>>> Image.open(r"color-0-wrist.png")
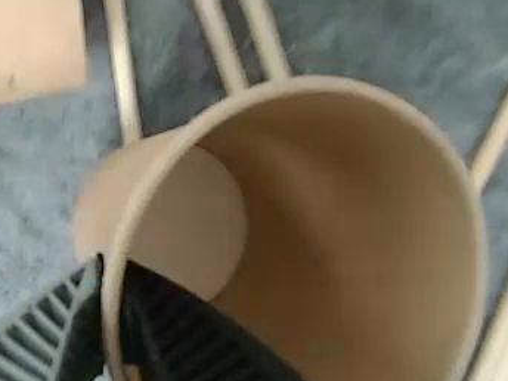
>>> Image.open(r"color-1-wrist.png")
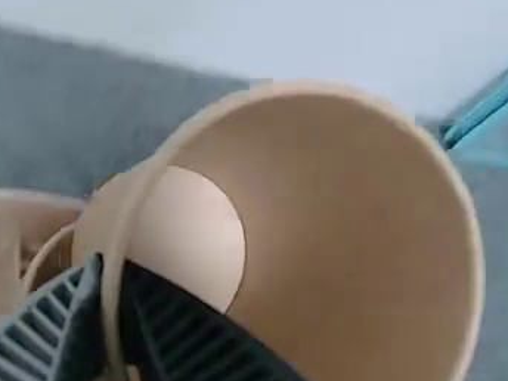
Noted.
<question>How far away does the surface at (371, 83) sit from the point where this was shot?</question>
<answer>60.1 cm</answer>
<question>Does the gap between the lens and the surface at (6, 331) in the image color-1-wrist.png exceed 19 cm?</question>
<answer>no</answer>
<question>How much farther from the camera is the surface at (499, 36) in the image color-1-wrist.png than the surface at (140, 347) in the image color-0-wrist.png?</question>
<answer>46.7 cm</answer>
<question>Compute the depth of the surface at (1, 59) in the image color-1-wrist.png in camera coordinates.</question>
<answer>44.0 cm</answer>
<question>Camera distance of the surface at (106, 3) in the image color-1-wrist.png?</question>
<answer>46.0 cm</answer>
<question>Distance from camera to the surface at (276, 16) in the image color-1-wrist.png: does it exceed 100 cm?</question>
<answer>no</answer>
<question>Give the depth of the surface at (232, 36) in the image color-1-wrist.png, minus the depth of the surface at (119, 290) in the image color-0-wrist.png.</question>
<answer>39.8 cm</answer>
